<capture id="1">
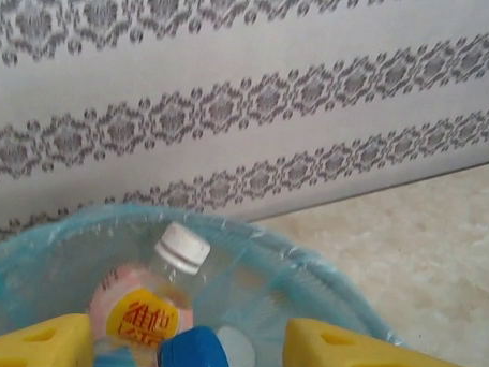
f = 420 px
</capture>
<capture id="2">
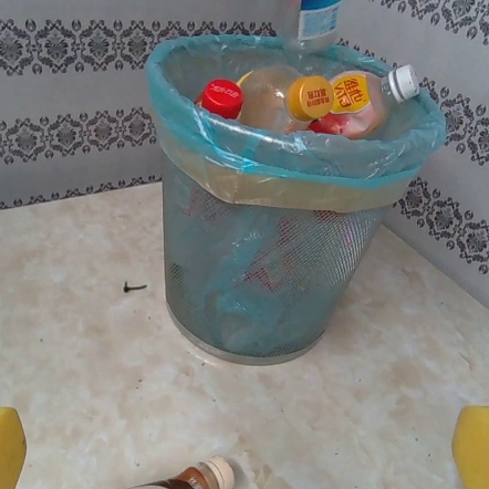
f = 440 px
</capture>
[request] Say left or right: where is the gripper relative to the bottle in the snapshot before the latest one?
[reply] Right.
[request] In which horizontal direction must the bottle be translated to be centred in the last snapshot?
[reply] Left.
